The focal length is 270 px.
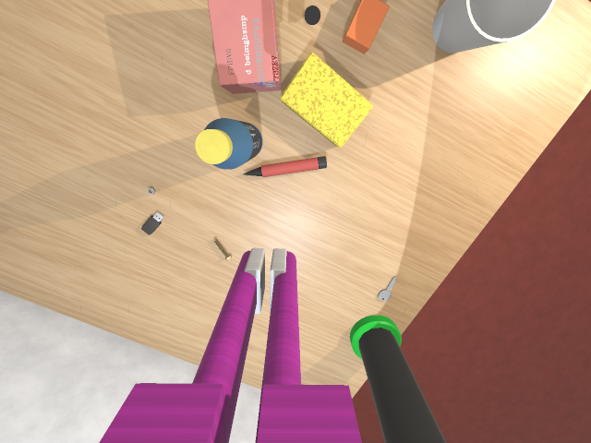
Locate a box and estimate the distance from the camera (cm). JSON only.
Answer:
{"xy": [246, 44], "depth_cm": 29.8}

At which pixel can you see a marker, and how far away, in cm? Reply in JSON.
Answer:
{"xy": [289, 167], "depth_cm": 39.6}

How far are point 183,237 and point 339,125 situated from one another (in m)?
0.30

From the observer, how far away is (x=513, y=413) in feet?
5.75

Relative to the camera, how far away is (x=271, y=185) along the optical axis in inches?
16.58

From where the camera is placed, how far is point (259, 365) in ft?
1.74

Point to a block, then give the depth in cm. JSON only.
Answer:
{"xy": [366, 24], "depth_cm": 33.3}

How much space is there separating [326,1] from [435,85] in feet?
0.60

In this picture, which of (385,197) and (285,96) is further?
(385,197)

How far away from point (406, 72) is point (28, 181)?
22.76 inches

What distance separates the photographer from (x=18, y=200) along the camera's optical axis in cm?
42.6

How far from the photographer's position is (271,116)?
39.1 centimetres

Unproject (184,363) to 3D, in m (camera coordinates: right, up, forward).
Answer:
(-0.211, -0.269, 0.520)

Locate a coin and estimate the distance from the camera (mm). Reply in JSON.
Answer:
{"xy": [312, 15], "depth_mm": 351}

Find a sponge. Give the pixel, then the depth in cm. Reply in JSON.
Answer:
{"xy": [325, 101], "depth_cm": 35.4}

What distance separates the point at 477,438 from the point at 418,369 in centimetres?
76.0

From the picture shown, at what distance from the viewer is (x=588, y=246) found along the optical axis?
1.40 metres

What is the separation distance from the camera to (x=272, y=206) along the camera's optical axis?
432 millimetres

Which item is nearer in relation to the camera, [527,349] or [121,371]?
[121,371]

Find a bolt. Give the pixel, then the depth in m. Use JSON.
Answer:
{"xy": [223, 250], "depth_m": 0.446}

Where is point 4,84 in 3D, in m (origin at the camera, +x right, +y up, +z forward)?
(-0.399, 0.188, 0.376)

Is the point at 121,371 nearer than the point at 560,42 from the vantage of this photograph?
No

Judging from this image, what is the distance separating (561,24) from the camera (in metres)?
0.36
